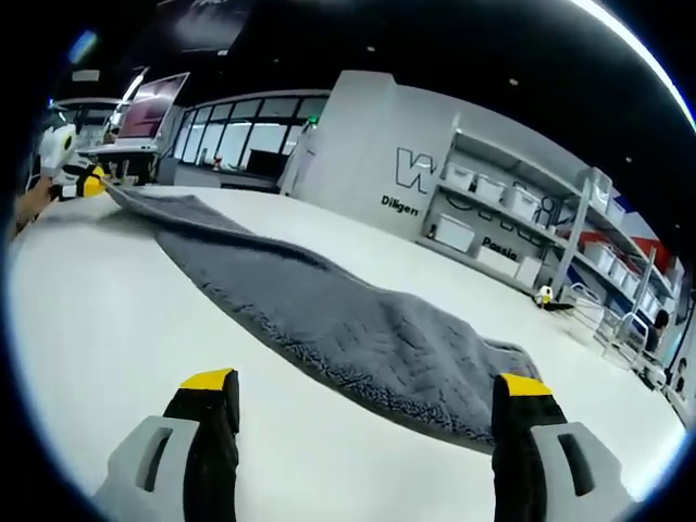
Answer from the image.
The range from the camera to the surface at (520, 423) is 6 cm.
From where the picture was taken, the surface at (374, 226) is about 275 cm away.
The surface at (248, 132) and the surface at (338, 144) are 267 cm apart.
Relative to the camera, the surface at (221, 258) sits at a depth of 23 cm.
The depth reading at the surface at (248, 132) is 370 cm.
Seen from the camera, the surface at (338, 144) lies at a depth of 254 cm.
